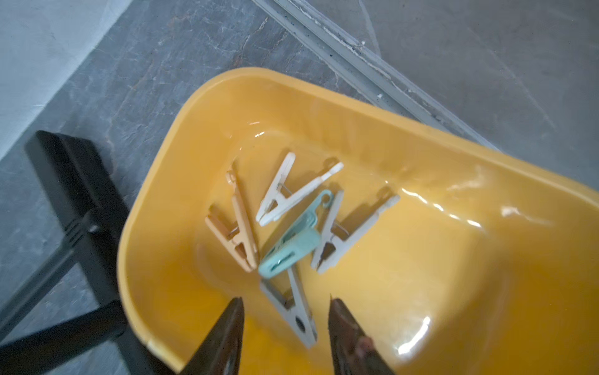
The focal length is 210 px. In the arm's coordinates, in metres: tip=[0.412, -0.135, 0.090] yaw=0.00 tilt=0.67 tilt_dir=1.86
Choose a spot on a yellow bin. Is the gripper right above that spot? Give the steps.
Yellow bin: at (421, 259)
Going straight down, the gripper lands at: (310, 275)
Gap right in the picture ~ 0.081 m
Gap up in the picture ~ 0.013 m
Picture right, in the arm's axes = (cos(yaw), sin(yaw)) = (cos(0.00), sin(0.00)) = (1.000, 0.000)
Picture up, in the arm's axes = (-sin(yaw), cos(yaw)) = (0.000, 1.000)
Move = gap right * picture right + gap up * picture up = 0.081 * (1.000, 0.000) + 0.013 * (0.000, 1.000) = (0.081, 0.013) m
New position = tip + move = (0.412, -0.135) + (0.081, 0.013) = (0.493, -0.122) m
Length of the move = sqrt(0.081**2 + 0.013**2) = 0.082 m
Lined up (within 0.02 m)? 0.082 >= 0.02, so no
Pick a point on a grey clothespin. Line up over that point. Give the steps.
Grey clothespin: at (295, 312)
Going straight down, the gripper lands at: (310, 275)
Gap right in the picture ~ -0.010 m
Gap up in the picture ~ -0.023 m
Picture right, in the arm's axes = (cos(yaw), sin(yaw)) = (cos(0.00), sin(0.00)) = (1.000, 0.000)
Picture up, in the arm's axes = (-sin(yaw), cos(yaw)) = (0.000, 1.000)
Move = gap right * picture right + gap up * picture up = -0.010 * (1.000, 0.000) + (-0.023) * (0.000, 1.000) = (-0.010, -0.023) m
New position = tip + move = (0.412, -0.135) + (-0.010, -0.023) = (0.402, -0.158) m
Length of the move = sqrt((-0.010)**2 + (-0.023)**2) = 0.025 m
Lined up to begin with (within 0.02 m)? 0.025 >= 0.02, so no
